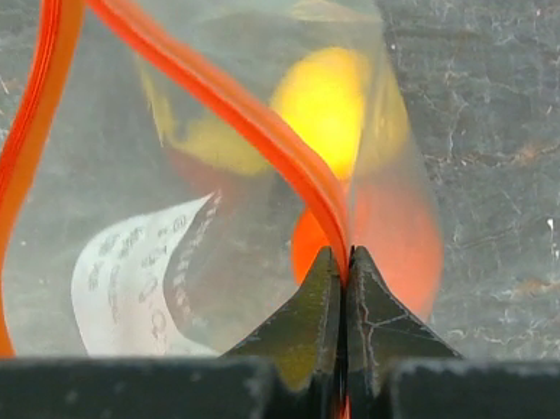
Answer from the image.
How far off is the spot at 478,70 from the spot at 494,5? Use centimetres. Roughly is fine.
It comes to 5 centimetres.
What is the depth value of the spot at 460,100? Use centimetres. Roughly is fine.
About 39 centimetres.
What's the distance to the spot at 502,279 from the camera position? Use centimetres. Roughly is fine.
41 centimetres.
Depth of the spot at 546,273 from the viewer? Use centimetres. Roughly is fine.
Somewhere near 41 centimetres.
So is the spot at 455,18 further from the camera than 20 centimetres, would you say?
yes
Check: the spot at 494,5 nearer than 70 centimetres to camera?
yes
